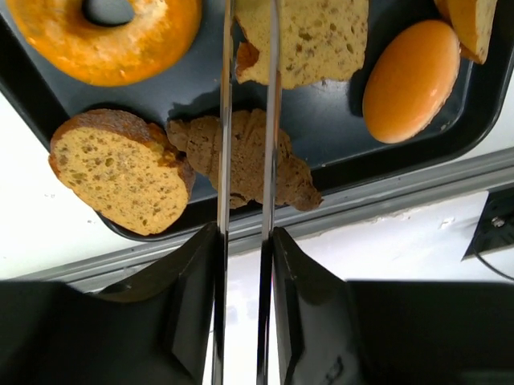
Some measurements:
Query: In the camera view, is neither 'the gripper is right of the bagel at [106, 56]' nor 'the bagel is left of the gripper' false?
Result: Yes
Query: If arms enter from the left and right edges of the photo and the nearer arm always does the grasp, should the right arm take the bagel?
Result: No
